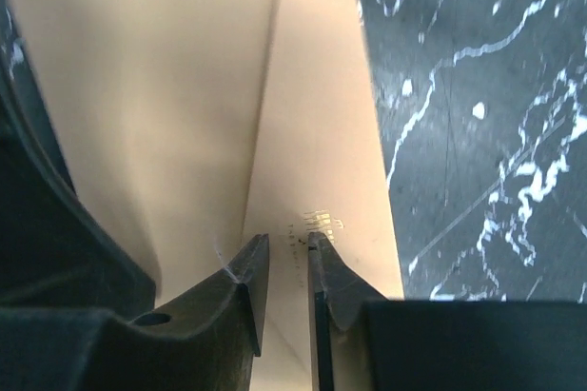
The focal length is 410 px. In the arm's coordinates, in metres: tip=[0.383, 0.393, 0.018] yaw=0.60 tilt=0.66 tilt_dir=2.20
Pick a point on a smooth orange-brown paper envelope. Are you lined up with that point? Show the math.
Smooth orange-brown paper envelope: pixel (146, 31)
Where the gripper would land if lowered straight down: (286, 240)
Error right in the picture ≈ -0.045 m
Error up in the picture ≈ 0.072 m
Picture right, in the arm's axes = (cos(yaw), sin(yaw)) = (cos(0.60), sin(0.60)) = (0.825, 0.565)
Picture up, in the arm's axes = (-sin(yaw), cos(yaw)) = (-0.565, 0.825)
Move = error right · picture right + error up · picture up = -0.045 · (0.825, 0.565) + 0.072 · (-0.565, 0.825) = (-0.078, 0.034) m
New position = tip + move = (0.383, 0.393) + (-0.078, 0.034) = (0.305, 0.427) m
Distance to move = √((-0.078)² + 0.034²) = 0.085 m
Lined up (within 0.02 m)? 0.085 ≥ 0.02, so no
